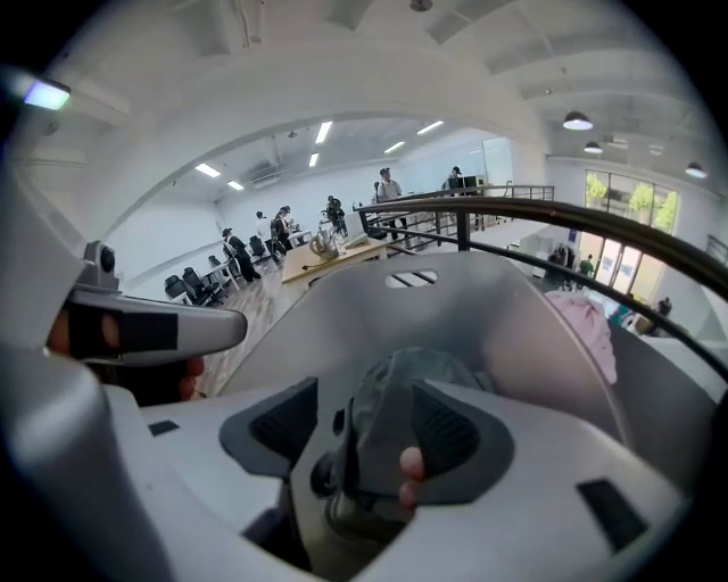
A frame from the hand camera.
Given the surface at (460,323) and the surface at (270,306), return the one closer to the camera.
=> surface at (460,323)
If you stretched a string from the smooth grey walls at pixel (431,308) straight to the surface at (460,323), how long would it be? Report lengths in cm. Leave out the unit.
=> 5.2
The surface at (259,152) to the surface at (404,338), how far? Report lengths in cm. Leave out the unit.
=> 599.7
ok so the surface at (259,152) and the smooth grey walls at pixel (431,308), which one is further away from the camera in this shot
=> surface at (259,152)
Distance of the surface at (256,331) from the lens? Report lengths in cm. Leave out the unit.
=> 209.7
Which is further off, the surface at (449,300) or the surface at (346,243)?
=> surface at (346,243)
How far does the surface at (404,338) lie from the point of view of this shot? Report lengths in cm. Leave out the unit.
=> 28.0
